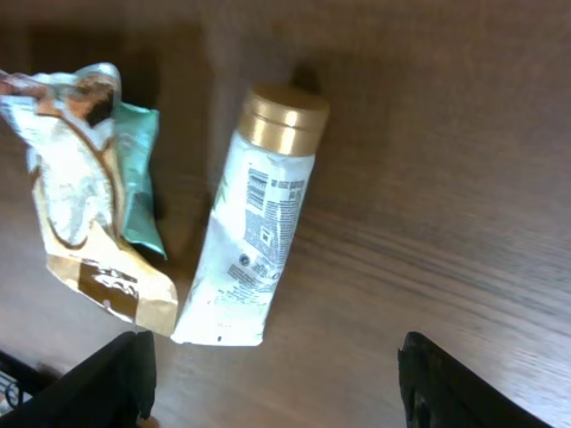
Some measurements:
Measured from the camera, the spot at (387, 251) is 0.255 metres away.
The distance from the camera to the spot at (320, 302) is 0.291 metres.
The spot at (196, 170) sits 0.284 metres from the camera.
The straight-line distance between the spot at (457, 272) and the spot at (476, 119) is 0.094 metres.
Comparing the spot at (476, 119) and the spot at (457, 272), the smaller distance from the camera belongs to the spot at (476, 119).
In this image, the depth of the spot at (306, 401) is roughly 0.338 metres.
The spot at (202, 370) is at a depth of 0.375 metres.
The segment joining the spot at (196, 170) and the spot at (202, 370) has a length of 0.207 metres.
